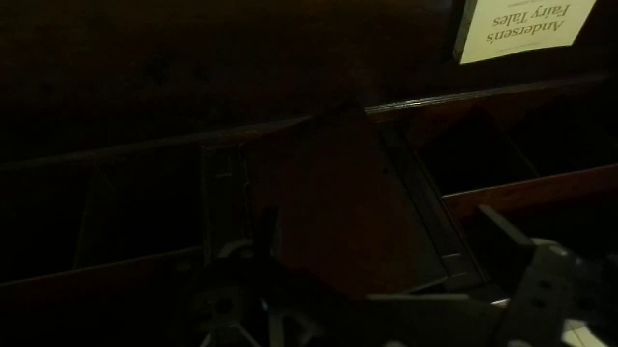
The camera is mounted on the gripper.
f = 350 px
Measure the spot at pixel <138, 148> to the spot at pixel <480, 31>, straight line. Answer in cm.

38.0cm

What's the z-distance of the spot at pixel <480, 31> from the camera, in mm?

356mm

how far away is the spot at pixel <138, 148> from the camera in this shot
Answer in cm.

39.0cm

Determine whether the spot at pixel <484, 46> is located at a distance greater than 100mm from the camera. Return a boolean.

true

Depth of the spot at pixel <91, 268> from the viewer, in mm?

294mm

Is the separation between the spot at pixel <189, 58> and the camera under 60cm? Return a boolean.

true

